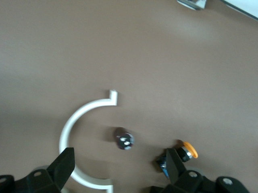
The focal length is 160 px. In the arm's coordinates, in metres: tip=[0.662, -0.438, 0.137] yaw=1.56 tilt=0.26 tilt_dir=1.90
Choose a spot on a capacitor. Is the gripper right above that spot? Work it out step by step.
Capacitor: at (124, 138)
Spot straight below the gripper: (107, 131)
Error right in the picture ≈ 0.023 m
Error up in the picture ≈ -0.006 m
Picture right, in the arm's axes = (cos(yaw), sin(yaw)) = (cos(1.56), sin(1.56)) = (0.011, 1.000)
Picture up, in the arm's axes = (-sin(yaw), cos(yaw)) = (-1.000, 0.011)
Move = error right × picture right + error up × picture up = 0.023 × (0.011, 1.000) + (-0.006) × (-1.000, 0.011) = (0.006, 0.023) m
Goal = tip + move = (0.662, -0.438) + (0.006, 0.023) = (0.668, -0.415) m
Length of the move = √(0.006² + 0.023²) = 0.024 m
Lined up (within 0.02 m)? 0.024 ≥ 0.02, so no
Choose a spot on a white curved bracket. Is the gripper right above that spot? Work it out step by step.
White curved bracket: at (73, 119)
Spot straight below the gripper: (107, 131)
Error right in the picture ≈ -0.057 m
Error up in the picture ≈ 0.027 m
Picture right, in the arm's axes = (cos(yaw), sin(yaw)) = (cos(1.56), sin(1.56)) = (0.011, 1.000)
Picture up, in the arm's axes = (-sin(yaw), cos(yaw)) = (-1.000, 0.011)
Move = error right × picture right + error up × picture up = -0.057 × (0.011, 1.000) + 0.027 × (-1.000, 0.011) = (-0.028, -0.057) m
Goal = tip + move = (0.662, -0.438) + (-0.028, -0.057) = (0.634, -0.495) m
Length of the move = √((-0.028)² + (-0.057)²) = 0.064 m
Lined up (within 0.02 m)? 0.064 ≥ 0.02, so no
